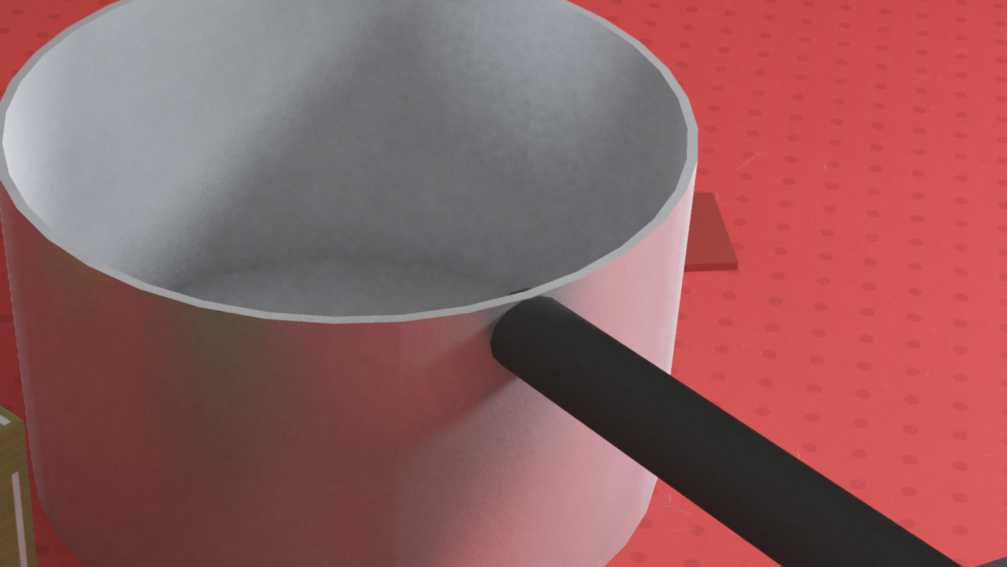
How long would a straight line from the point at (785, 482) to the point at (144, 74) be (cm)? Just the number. 30.9
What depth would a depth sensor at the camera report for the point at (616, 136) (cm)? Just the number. 76.2
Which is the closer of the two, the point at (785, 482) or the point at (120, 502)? point at (785, 482)
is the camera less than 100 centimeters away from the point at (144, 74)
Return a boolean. True
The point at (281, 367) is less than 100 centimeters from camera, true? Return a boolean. True
